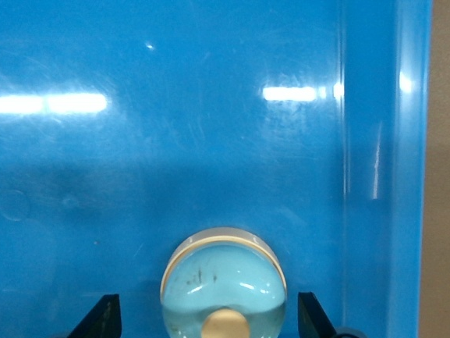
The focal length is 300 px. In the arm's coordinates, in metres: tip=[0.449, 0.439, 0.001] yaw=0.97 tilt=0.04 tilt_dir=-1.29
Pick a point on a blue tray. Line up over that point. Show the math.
Blue tray: at (146, 124)
Spot straight below the gripper: (208, 298)
Error right in the picture ≈ -0.030 m
Error up in the picture ≈ 0.093 m
Picture right, in the arm's axes = (cos(yaw), sin(yaw)) = (cos(0.97), sin(0.97)) = (0.565, 0.825)
Picture up, in the arm's axes = (-sin(yaw), cos(yaw)) = (-0.825, 0.565)
Move = error right · picture right + error up · picture up = -0.030 · (0.565, 0.825) + 0.093 · (-0.825, 0.565) = (-0.094, 0.028) m
New position = tip + move = (0.449, 0.439) + (-0.094, 0.028) = (0.355, 0.467) m
Length of the move = √((-0.094)² + 0.028²) = 0.098 m
Lined up before the move (within 0.02 m)? 0.098 ≥ 0.02, so no
